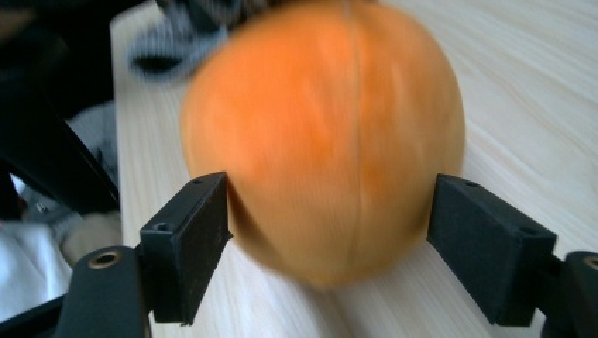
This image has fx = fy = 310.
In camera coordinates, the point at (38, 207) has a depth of 48 in.
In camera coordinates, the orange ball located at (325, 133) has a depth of 4 in.
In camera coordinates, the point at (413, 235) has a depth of 4 in.
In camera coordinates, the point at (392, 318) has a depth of 5 in.
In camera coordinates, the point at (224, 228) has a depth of 4 in.
